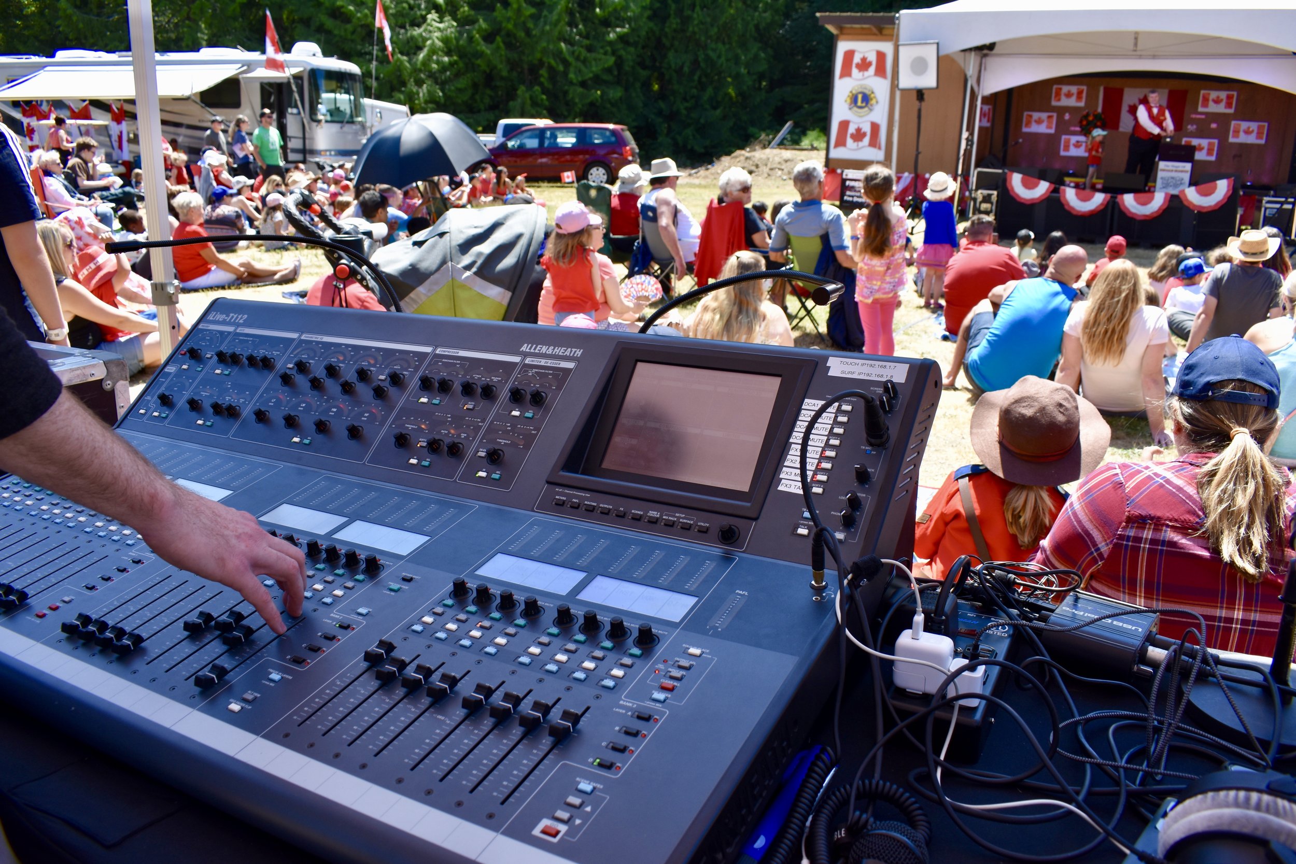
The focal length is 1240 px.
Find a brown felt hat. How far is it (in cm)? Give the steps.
Position in the image: (1038, 433)
Endpoints: (972, 425), (1110, 442)
Span in the image = sqrt((1110 - 972)^2 + (442 - 425)^2) = 139 px
Actual span: about 36.8 cm
Depth = focal length * actual span / span in the image = 1240 * 36.8 / 139 = 328.3 cm
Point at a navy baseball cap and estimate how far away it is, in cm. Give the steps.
Position in the image: (1227, 369)
Endpoints: (1180, 371), (1277, 376)
Span in the image = sqrt((1277 - 1180)^2 + (376 - 371)^2) = 97 px
Actual span: about 21.6 cm
Depth = focal length * actual span / span in the image = 1240 * 21.6 / 97 = 276.1 cm
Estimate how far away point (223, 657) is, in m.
1.85
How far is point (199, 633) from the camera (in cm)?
189.1
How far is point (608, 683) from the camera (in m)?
1.75
